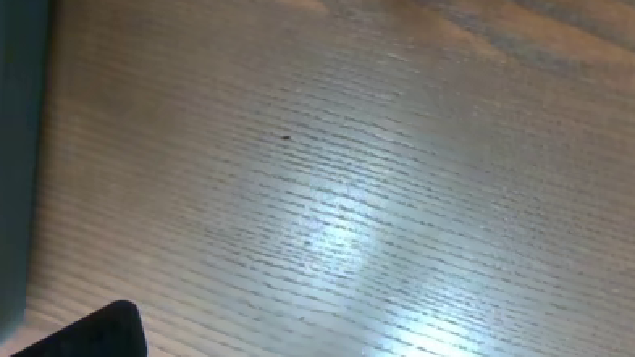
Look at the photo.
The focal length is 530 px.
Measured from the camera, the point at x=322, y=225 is 24 centimeters away.
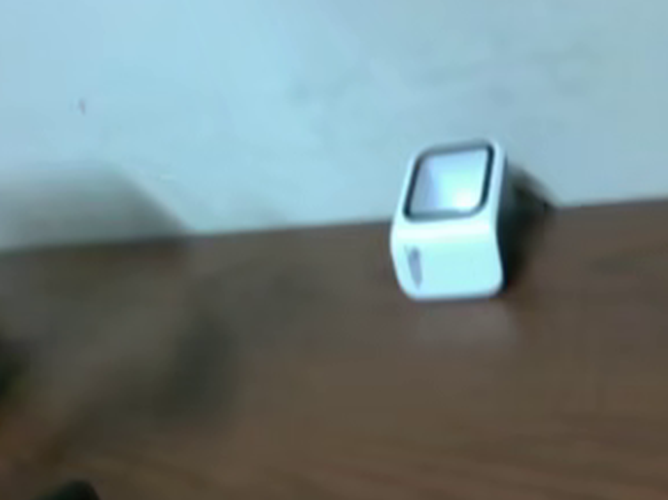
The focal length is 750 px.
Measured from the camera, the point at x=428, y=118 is 68 centimeters away.
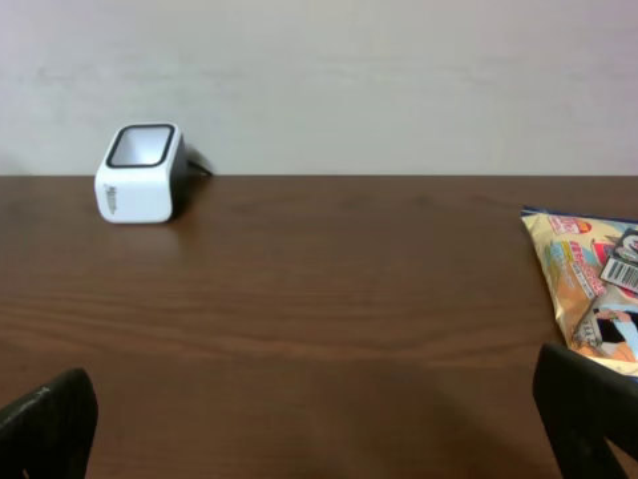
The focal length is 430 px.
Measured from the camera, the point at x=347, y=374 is 31 centimeters away.
